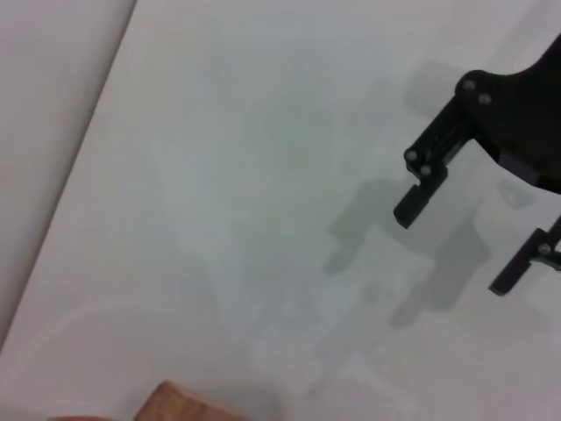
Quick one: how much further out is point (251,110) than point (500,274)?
7.2in
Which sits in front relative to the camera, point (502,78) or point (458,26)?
point (502,78)
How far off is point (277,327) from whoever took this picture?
13.5in
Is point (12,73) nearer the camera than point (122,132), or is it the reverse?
point (12,73)
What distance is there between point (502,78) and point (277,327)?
7.7in
